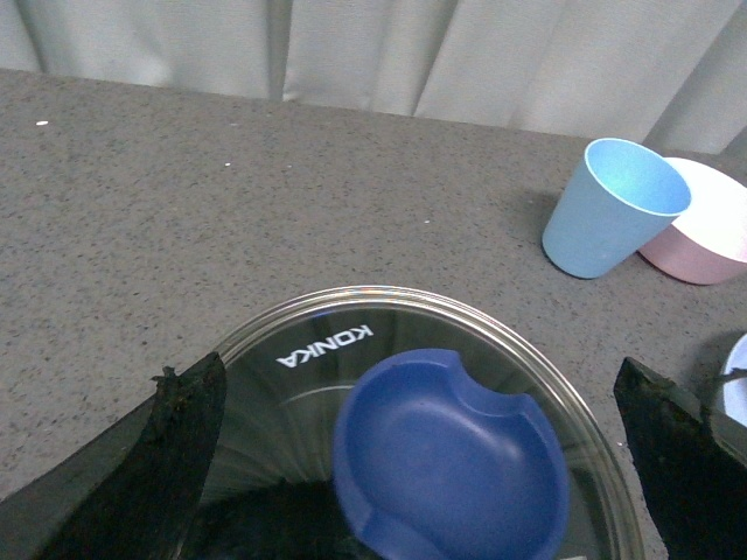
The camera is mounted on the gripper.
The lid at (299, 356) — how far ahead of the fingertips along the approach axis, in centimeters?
6.3 cm

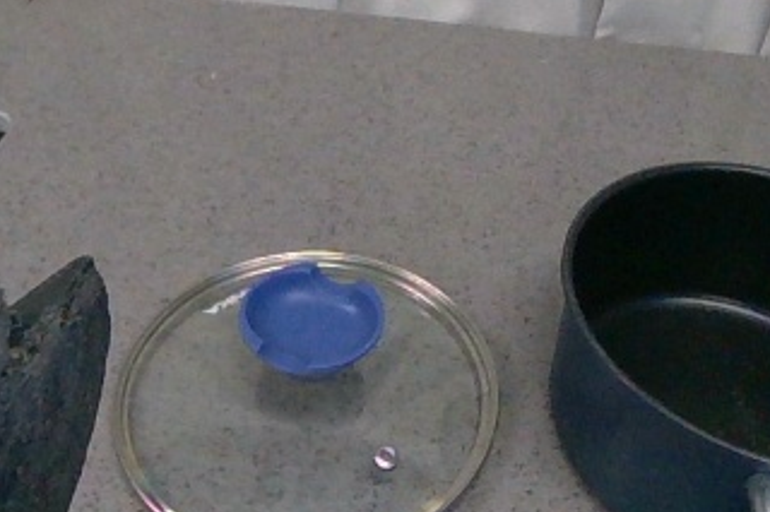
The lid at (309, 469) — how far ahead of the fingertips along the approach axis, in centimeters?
19.2 cm

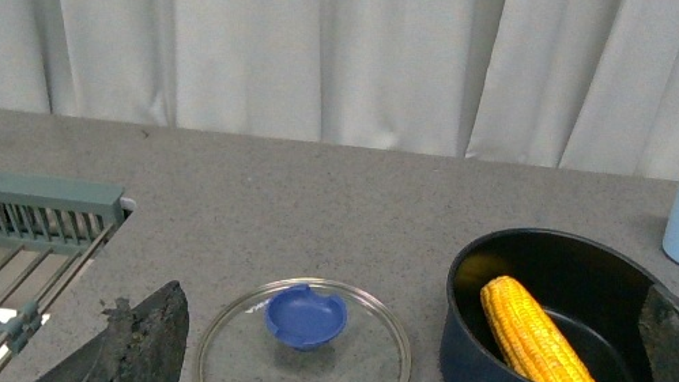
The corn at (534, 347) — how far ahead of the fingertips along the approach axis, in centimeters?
20.0 cm

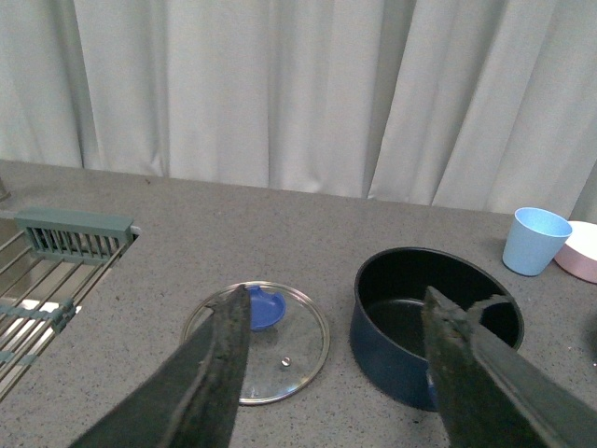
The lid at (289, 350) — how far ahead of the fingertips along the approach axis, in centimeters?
21.5 cm

